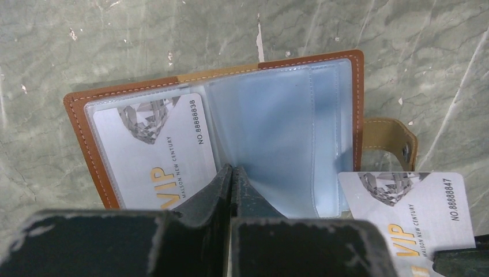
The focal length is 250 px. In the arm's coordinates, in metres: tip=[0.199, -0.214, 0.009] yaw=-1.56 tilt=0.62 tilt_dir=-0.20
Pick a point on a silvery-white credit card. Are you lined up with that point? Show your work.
Silvery-white credit card: at (413, 204)
Where the gripper would land if lowered straight down: (232, 165)
Gap right in the image ~ 0.085 m
Gap up in the image ~ -0.005 m
Image right, in the arm's axes = (cos(yaw), sin(yaw)) = (cos(-1.56), sin(-1.56)) = (0.011, -1.000)
Image up, in the arm's axes = (-sin(yaw), cos(yaw)) = (1.000, 0.011)
Move = gap right * image right + gap up * image up = 0.085 * (0.011, -1.000) + (-0.005) * (1.000, 0.011) = (-0.004, -0.085) m
New position = tip + move = (0.199, -0.214) + (-0.004, -0.085) = (0.195, -0.299) m
Distance to move = sqrt((-0.004)**2 + (-0.085)**2) = 0.085 m
Lined up (within 0.02 m)? 0.085 >= 0.02, so no
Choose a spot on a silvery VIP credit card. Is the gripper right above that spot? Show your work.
Silvery VIP credit card: at (151, 132)
Where the gripper would land if lowered straight down: (232, 165)
Gap right in the image ~ -0.044 m
Gap up in the image ~ 0.024 m
Image right, in the arm's axes = (cos(yaw), sin(yaw)) = (cos(-1.56), sin(-1.56)) = (0.011, -1.000)
Image up, in the arm's axes = (-sin(yaw), cos(yaw)) = (1.000, 0.011)
Move = gap right * image right + gap up * image up = -0.044 * (0.011, -1.000) + 0.024 * (1.000, 0.011) = (0.024, 0.044) m
New position = tip + move = (0.199, -0.214) + (0.024, 0.044) = (0.223, -0.170) m
Distance to move = sqrt(0.024**2 + 0.044**2) = 0.050 m
Lined up (within 0.02 m)? 0.050 >= 0.02, so no
